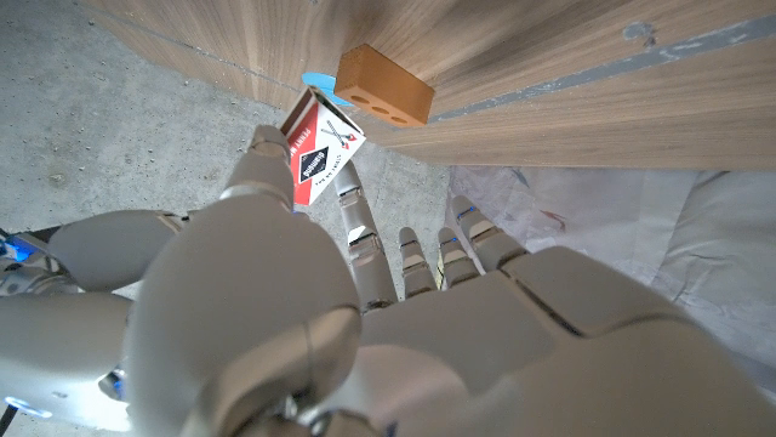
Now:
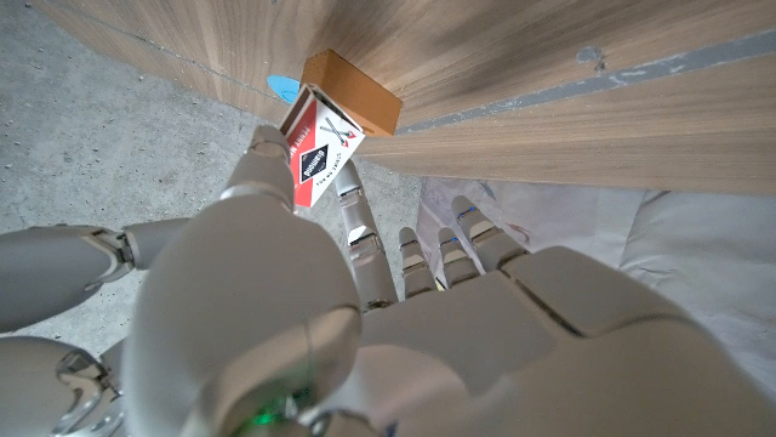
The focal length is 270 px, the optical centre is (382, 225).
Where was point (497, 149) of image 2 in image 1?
[532, 134]
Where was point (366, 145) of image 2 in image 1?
[393, 136]
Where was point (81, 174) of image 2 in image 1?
[139, 173]
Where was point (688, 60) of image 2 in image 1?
[751, 28]
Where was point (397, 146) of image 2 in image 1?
[426, 135]
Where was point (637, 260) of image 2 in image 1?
[687, 246]
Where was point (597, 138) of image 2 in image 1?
[643, 118]
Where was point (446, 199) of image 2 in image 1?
[475, 187]
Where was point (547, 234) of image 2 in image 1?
[585, 221]
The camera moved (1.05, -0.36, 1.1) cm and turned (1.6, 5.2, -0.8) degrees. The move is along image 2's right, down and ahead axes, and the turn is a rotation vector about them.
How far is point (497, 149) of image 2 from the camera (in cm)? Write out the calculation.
Match in image 1: (532, 134)
Lens distortion: small
Without the rotation = (532, 134) rotated by (-1.6, -5.2, 0.8) degrees = (501, 148)
Parallax in x = 501 − 497 = 4 px, too small to triangulate
Depth by eye ≈ 37.1 cm
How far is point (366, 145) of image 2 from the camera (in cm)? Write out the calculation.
Match in image 1: (393, 136)
Lens distortion: small
Without the rotation = (393, 136) rotated by (-1.6, -5.2, 0.8) degrees = (370, 144)
Parallax in x = 370 − 366 = 4 px, too small to triangulate
Depth by eye ≈ 58.2 cm
